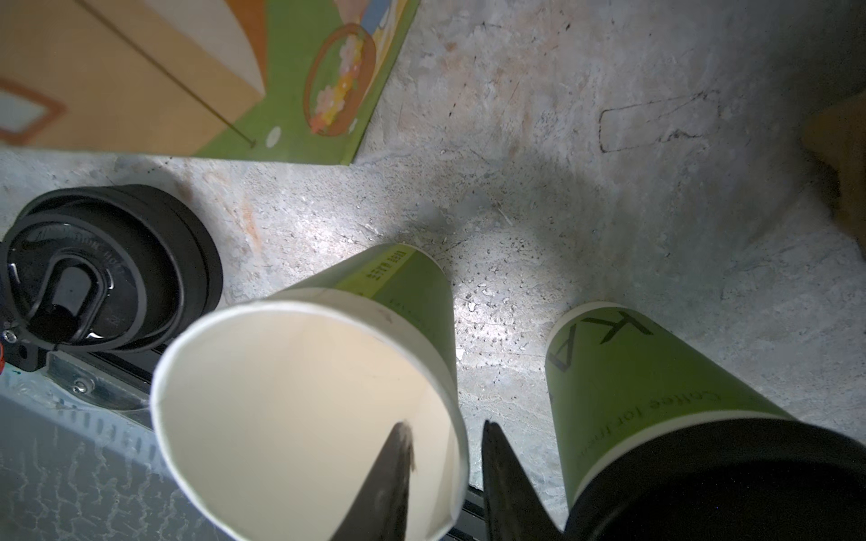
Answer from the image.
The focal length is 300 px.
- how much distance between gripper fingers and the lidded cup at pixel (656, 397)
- around 2.6 inches
